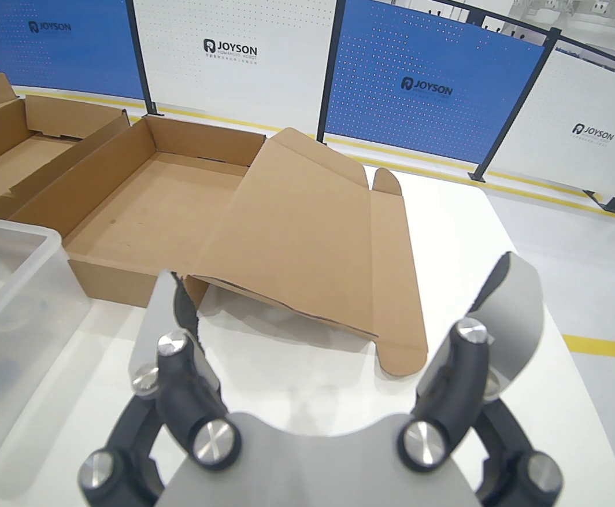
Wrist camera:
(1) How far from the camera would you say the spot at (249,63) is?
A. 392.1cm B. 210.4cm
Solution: B
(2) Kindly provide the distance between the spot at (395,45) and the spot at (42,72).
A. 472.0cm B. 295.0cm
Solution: B
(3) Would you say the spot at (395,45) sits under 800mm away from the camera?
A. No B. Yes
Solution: A
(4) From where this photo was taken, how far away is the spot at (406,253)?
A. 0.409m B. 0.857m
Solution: A
